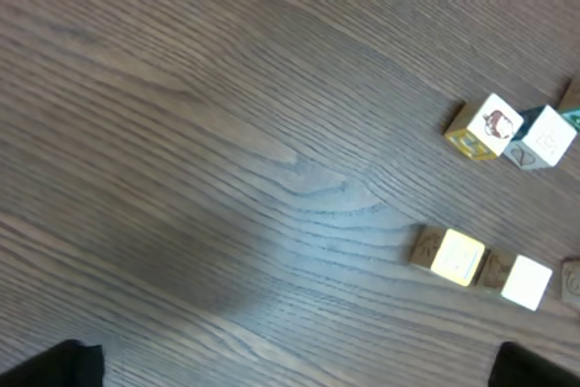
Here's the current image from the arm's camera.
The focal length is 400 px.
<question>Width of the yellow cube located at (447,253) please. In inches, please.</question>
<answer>1.6 inches</answer>
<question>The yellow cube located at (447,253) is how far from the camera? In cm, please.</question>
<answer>26.0 centimetres</answer>
